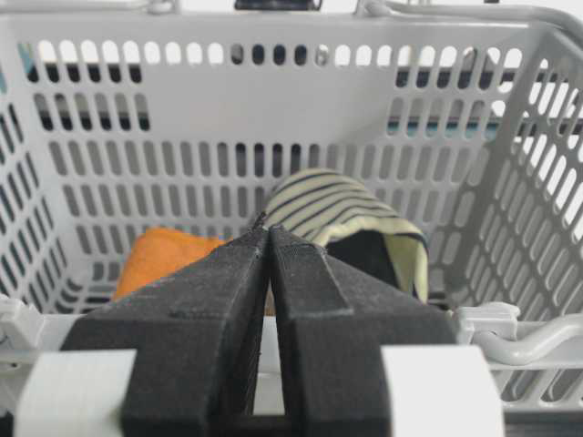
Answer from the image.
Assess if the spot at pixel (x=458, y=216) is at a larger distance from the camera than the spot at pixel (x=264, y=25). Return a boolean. True
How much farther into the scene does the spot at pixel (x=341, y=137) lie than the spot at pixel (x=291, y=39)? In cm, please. 6.1cm
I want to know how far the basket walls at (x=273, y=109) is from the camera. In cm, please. 43.5cm
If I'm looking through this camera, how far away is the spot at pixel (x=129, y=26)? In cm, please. 38.5cm
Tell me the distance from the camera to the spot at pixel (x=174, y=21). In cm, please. 38.2cm
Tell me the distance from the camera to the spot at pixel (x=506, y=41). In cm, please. 39.8cm
